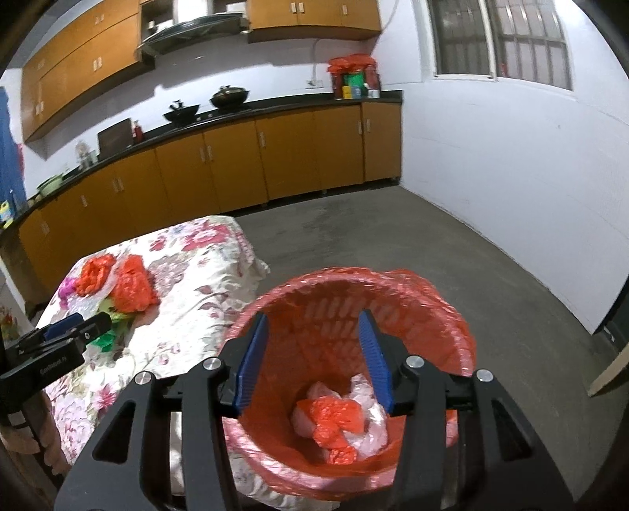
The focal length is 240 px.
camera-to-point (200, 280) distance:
35.9 centimeters
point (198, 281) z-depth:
35.8 centimeters
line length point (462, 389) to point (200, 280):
37.8 centimeters
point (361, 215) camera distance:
161.1 centimeters
